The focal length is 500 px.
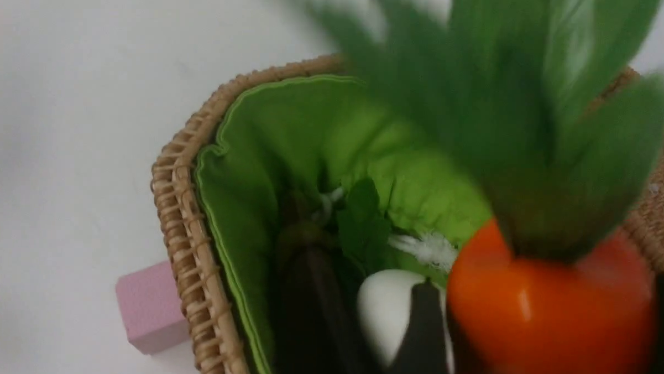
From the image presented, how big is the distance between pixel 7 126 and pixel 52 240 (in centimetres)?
12.2

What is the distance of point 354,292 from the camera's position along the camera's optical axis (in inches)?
10.88

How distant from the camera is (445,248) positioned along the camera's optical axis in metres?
0.298

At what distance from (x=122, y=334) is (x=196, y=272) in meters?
0.158

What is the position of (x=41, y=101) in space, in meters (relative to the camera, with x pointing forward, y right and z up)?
(0.425, -0.238, 0.070)

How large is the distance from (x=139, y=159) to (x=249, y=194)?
0.186 m

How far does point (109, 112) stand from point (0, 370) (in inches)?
8.13

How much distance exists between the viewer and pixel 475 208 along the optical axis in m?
0.272

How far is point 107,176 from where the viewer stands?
0.383 meters

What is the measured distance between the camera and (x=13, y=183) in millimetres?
380

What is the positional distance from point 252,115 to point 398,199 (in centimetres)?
10.9

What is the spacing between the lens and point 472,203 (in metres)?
0.272

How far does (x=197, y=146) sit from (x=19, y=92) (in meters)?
0.300

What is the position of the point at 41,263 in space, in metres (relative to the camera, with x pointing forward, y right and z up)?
(0.343, -0.194, -0.051)

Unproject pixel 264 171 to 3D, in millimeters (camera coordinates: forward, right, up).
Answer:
(252, -34, 8)

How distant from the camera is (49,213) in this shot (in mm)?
365

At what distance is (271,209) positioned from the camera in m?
0.263

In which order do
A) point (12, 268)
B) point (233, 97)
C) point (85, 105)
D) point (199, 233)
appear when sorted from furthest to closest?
point (85, 105), point (12, 268), point (233, 97), point (199, 233)

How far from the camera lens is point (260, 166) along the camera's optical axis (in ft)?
0.812

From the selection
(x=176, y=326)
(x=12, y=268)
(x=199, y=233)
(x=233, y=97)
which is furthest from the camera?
(x=12, y=268)

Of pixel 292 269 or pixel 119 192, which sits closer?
pixel 292 269

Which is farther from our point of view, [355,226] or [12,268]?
[12,268]

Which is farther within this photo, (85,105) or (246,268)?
(85,105)
